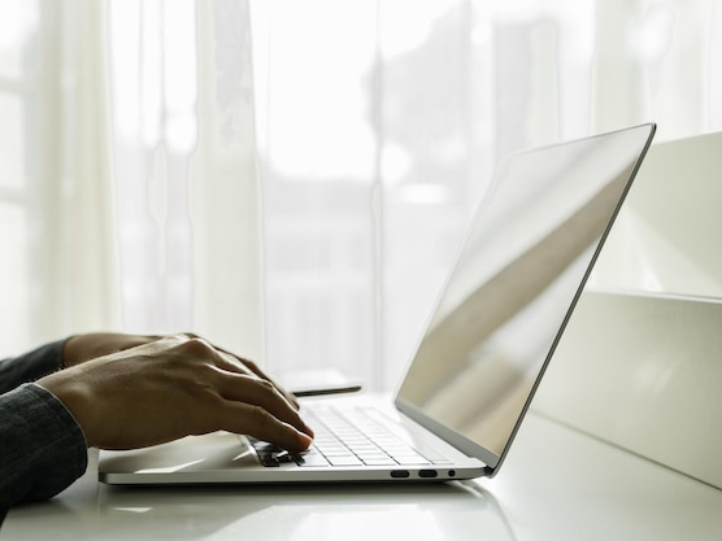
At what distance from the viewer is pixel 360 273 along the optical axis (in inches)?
73.8

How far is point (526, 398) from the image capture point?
677mm

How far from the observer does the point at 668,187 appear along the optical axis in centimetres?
89

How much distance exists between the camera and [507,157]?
1.06 meters

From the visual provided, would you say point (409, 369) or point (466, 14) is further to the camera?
point (466, 14)

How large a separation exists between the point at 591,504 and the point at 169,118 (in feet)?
4.32

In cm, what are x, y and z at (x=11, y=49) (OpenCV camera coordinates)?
(-63, -40, 175)

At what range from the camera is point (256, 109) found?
1802mm

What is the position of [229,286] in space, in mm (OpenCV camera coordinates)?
(-243, 29, 1789)

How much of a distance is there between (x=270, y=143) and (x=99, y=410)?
4.01ft

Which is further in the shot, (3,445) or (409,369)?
(409,369)

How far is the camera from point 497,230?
94 cm

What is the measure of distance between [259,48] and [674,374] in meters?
1.23

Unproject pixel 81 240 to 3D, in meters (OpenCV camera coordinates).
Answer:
(-0.50, -0.05, 1.74)

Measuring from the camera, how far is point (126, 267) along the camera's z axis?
5.87 feet

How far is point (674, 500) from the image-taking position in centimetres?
67

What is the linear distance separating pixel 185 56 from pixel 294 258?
42cm

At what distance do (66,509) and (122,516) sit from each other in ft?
0.15

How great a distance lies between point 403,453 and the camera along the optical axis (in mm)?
714

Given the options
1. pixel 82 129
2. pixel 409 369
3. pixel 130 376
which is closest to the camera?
pixel 130 376

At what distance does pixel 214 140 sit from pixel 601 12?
2.61 ft

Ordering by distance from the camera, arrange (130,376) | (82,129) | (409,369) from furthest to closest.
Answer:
(82,129)
(409,369)
(130,376)
